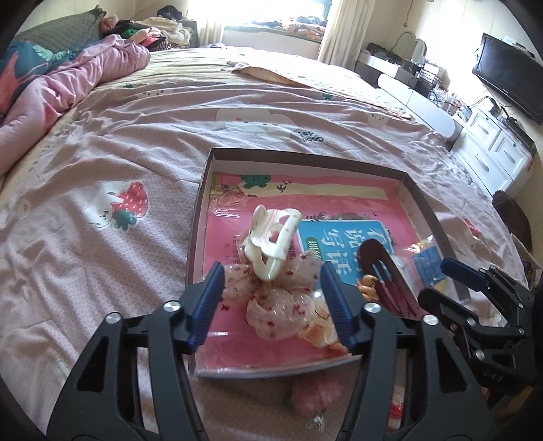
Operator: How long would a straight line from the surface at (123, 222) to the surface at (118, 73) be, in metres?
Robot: Around 0.86 metres, point to point.
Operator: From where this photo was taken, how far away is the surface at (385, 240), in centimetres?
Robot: 23 centimetres.
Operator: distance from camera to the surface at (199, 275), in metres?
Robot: Estimated at 0.16 metres.
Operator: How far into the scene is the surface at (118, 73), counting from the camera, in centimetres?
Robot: Maybe 54 centimetres.
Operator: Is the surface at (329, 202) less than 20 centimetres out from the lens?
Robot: No.
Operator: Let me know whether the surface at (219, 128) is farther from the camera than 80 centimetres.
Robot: No.
